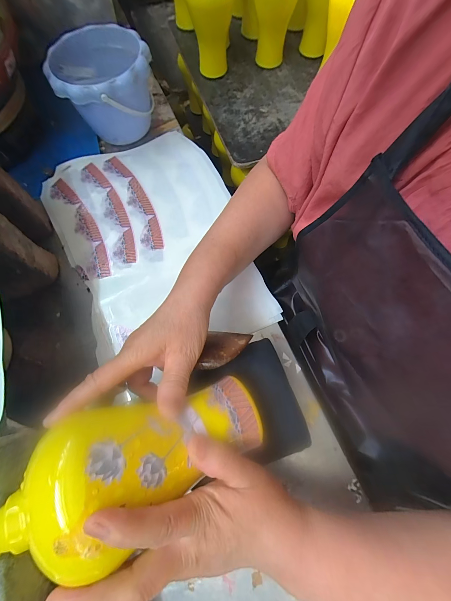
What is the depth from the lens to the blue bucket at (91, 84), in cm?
43.6
